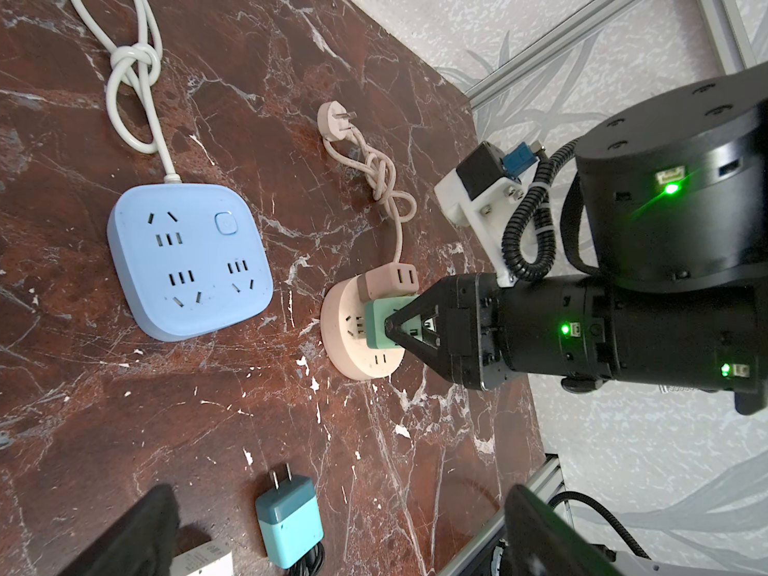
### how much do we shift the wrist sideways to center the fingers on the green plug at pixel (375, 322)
30 mm to the right

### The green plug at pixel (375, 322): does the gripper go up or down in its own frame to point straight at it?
Down

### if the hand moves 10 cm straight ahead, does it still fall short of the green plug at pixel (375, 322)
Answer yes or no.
Yes

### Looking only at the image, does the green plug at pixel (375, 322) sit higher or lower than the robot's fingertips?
Higher

